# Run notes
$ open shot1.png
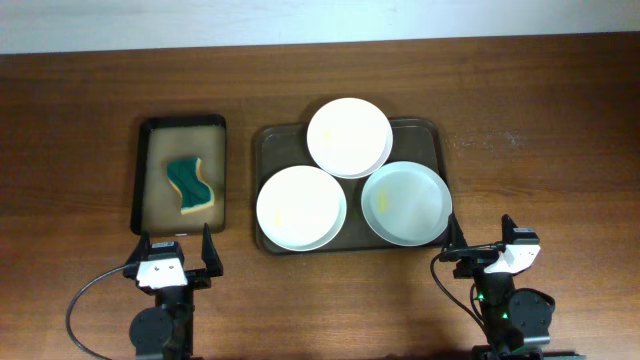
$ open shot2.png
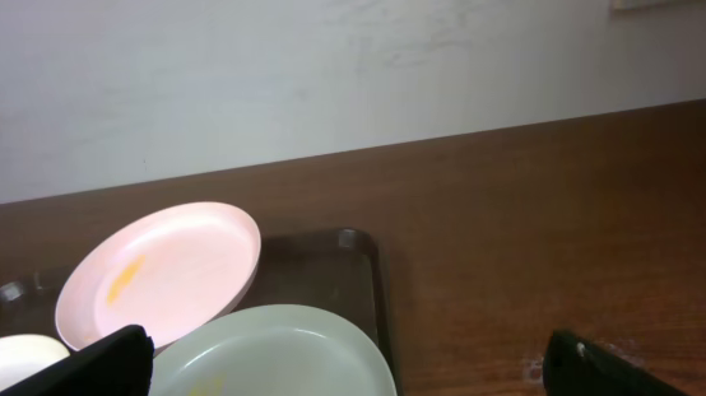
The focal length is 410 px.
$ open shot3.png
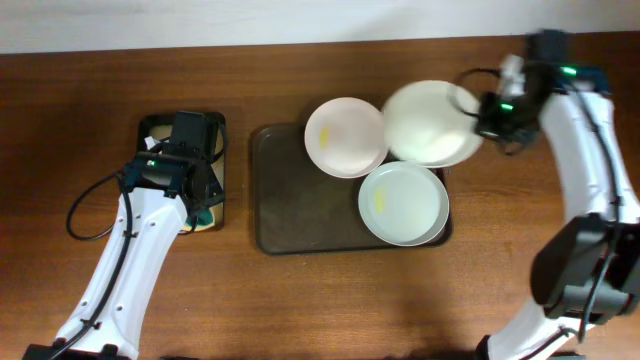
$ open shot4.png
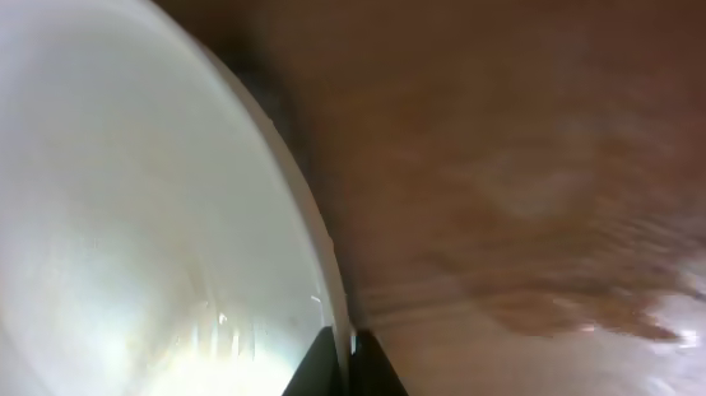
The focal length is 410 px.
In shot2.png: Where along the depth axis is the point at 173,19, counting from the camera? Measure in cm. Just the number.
53.8
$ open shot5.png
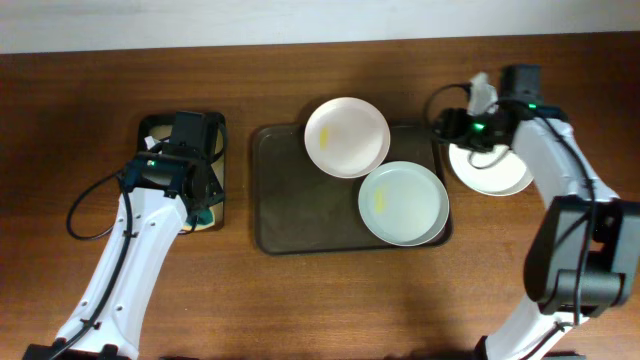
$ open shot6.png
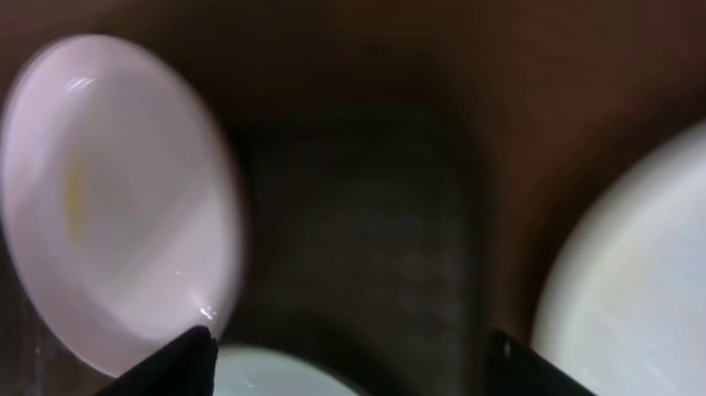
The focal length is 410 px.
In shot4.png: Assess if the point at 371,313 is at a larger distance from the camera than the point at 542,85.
Yes.
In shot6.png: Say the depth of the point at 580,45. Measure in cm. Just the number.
15.5
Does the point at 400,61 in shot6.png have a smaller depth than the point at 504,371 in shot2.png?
Yes.
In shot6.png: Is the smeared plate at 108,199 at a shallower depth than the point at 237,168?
No.
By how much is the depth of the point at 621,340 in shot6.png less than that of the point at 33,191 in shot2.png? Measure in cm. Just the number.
51.5
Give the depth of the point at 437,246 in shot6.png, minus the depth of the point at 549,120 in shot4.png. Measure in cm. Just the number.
-3.2
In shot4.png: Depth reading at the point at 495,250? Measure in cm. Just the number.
22.8
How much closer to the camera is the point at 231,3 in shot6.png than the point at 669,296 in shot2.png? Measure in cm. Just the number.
7.8
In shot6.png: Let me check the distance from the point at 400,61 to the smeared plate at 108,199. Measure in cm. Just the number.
19.9
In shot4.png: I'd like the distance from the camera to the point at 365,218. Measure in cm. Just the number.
24.2
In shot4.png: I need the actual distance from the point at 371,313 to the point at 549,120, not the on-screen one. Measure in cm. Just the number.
14.8
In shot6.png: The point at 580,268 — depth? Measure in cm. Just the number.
14.9
